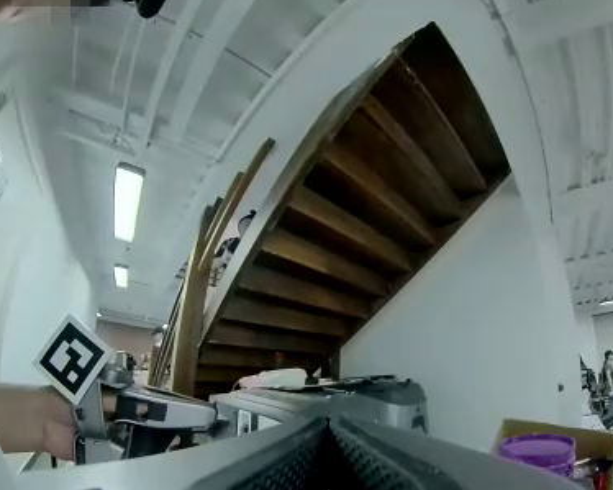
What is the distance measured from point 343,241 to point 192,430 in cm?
136.8

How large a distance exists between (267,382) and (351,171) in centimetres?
104.0

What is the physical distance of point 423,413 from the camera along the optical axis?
113.0 cm

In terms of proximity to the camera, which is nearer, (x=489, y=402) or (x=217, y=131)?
(x=489, y=402)

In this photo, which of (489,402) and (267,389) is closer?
(267,389)

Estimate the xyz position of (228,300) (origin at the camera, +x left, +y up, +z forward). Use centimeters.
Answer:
(45.7, -31.2, 139.8)

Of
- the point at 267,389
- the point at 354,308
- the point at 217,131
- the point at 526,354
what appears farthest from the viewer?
the point at 354,308

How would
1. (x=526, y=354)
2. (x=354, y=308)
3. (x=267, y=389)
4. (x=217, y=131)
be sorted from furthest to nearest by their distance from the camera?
(x=354, y=308)
(x=217, y=131)
(x=526, y=354)
(x=267, y=389)

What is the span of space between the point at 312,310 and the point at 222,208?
97.9 cm

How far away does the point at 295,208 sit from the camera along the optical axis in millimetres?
1217

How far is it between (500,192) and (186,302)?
92.87 inches

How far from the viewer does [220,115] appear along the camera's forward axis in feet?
4.838

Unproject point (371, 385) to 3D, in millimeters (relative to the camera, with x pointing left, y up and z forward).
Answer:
(-351, -766, 1180)

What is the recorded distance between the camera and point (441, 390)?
1.275 metres

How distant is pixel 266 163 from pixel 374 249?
2.760ft

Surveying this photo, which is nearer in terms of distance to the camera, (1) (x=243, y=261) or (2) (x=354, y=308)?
(1) (x=243, y=261)

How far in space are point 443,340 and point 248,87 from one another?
6.394 feet

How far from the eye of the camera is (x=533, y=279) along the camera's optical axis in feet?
3.834

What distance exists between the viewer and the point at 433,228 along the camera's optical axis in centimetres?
171.4

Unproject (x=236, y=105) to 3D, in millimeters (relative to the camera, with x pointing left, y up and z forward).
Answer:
(414, 830, 1427)

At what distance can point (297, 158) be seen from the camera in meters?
1.163

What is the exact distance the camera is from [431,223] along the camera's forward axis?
1715 mm

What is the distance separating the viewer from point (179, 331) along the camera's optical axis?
150.9 cm
